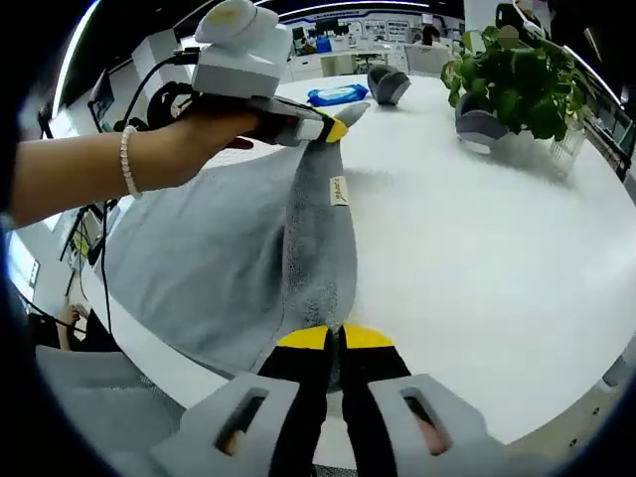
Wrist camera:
(1) At what distance from the camera does point <231, 296> appear? A rough figure will do.
Solution: 213 mm
(2) the camera and point <200, 324> less than 130 mm apart?
Solution: no
(3) So how far is point <480, 271> from point <183, 221>? A rough figure will do.
Solution: 453 mm
(4) Work out how far point <430, 244> is from the camera's viewpoint. A rough figure will do.
Solution: 216 mm
(5) What is the distance between the camera and point <183, 221>? A rough figure will do.
Solution: 313 mm
(6) Is the camera closer to point <367, 213> than to point <480, 271>?
Solution: no
